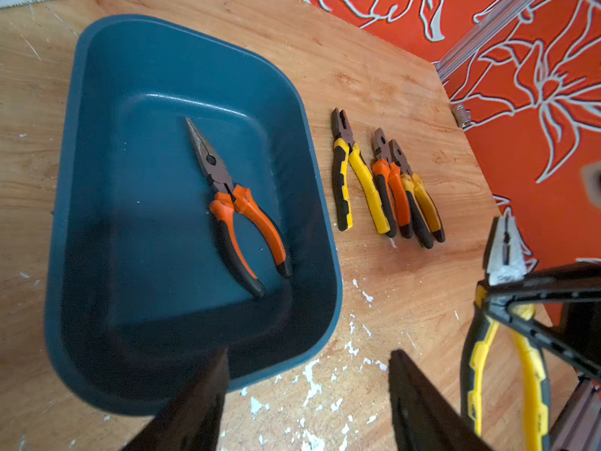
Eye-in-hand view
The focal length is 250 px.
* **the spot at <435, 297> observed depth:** 0.347 m.
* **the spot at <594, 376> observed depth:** 0.158 m.
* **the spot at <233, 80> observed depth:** 0.245 m.
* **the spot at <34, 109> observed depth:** 0.189 m.
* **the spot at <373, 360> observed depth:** 0.263 m.
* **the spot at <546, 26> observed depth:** 0.516 m.
